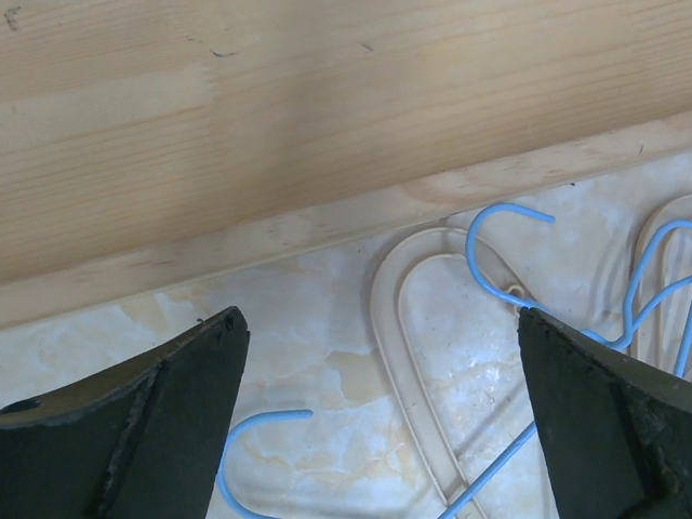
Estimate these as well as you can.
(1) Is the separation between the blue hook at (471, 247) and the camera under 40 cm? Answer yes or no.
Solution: Yes.
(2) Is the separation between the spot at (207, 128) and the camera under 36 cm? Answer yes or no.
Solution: Yes.
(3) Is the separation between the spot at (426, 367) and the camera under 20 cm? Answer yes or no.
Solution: No.
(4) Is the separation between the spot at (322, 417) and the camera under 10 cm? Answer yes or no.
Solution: No.
